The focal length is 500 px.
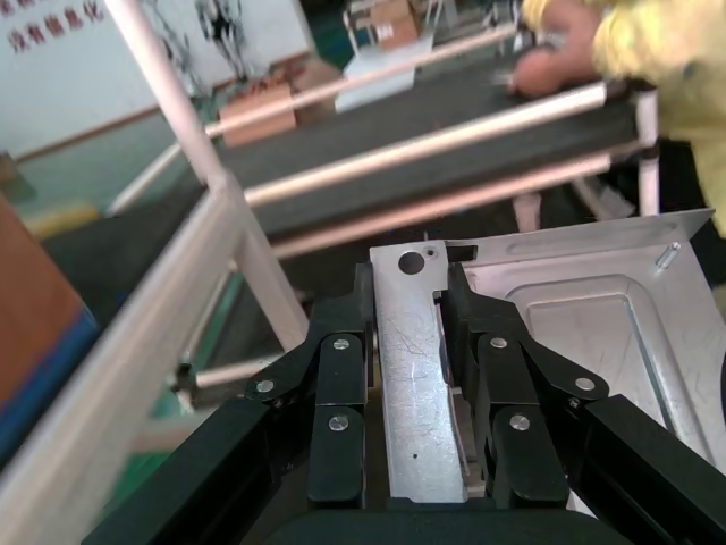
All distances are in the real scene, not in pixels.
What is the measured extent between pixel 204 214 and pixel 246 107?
1.104m

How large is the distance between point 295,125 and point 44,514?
4.062 ft

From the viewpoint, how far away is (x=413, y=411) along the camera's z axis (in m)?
0.131

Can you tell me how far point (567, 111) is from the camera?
0.760 meters

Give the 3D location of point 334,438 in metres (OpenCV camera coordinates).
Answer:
(-0.005, 0.031, 0.091)

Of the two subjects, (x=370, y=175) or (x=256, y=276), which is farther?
(x=370, y=175)

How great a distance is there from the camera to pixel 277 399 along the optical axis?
4.16 inches

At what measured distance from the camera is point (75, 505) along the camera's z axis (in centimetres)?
21.8

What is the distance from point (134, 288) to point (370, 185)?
62.6 cm

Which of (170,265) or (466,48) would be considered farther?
(466,48)

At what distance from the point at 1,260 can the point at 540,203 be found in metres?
1.199

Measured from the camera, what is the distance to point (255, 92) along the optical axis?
1.497 meters

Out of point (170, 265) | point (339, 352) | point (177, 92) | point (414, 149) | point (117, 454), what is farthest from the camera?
point (414, 149)

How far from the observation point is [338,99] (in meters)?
1.380

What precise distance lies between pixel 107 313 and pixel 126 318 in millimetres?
14

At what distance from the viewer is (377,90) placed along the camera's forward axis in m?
1.352

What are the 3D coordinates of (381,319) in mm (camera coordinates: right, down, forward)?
(6, 14, 151)

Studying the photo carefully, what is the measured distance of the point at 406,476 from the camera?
120mm

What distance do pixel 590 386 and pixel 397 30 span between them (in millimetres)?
3192

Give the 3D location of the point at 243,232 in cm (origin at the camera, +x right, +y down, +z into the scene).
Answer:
(-11.3, -3.8, 47.3)

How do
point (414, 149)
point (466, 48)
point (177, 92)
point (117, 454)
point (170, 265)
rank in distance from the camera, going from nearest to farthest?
point (117, 454) < point (170, 265) < point (177, 92) < point (414, 149) < point (466, 48)

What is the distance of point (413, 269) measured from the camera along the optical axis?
167 millimetres

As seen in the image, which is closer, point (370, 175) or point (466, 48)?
point (370, 175)
